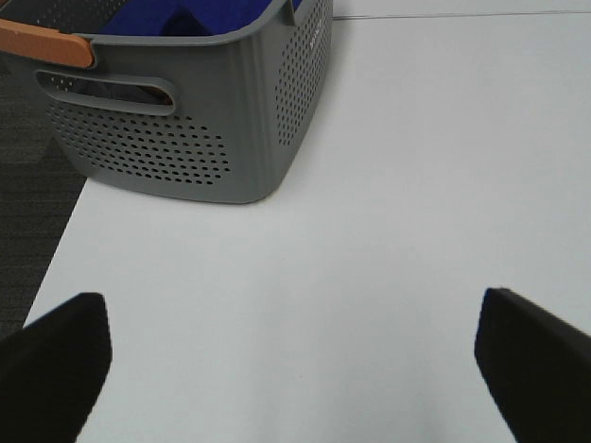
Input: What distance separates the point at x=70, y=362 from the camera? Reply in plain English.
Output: Roughly 10.1 centimeters.
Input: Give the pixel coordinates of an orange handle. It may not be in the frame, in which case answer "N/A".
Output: x=40, y=43
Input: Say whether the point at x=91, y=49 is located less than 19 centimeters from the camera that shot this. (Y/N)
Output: N
